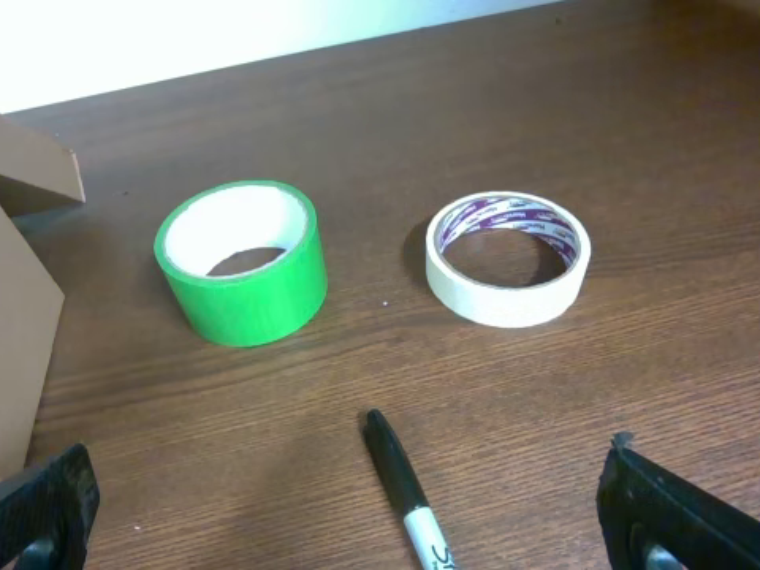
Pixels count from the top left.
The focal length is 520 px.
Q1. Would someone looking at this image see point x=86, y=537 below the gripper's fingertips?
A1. Yes.

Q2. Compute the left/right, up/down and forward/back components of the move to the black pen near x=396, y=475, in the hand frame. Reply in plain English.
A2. Relative to the gripper's fingertips, the black pen near x=396, y=475 is positioned 20 mm to the right, 93 mm down and 91 mm forward.

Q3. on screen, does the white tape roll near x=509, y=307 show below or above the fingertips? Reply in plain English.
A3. The white tape roll near x=509, y=307 appears above the fingertips in the photo.

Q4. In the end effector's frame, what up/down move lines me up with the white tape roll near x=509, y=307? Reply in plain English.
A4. For the arm to point straight at the white tape roll near x=509, y=307, its up/down shift in the gripper's frame is 53 mm down.

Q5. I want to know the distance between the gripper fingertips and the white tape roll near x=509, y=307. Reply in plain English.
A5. Straight-line range from the fingertips to the white tape roll near x=509, y=307: 195 mm.

